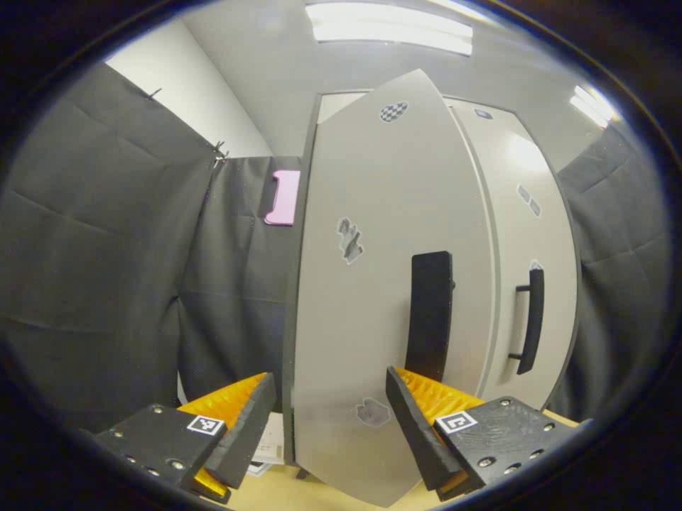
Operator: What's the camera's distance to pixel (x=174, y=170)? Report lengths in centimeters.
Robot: It's roughly 78.6 cm from the lens.
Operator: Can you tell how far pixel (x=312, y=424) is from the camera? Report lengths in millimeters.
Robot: It's about 266 mm away.
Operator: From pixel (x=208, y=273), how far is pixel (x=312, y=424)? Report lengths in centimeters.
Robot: roughly 82.9 cm
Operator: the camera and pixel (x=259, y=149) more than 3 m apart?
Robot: No
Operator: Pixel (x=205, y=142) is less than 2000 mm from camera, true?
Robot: Yes
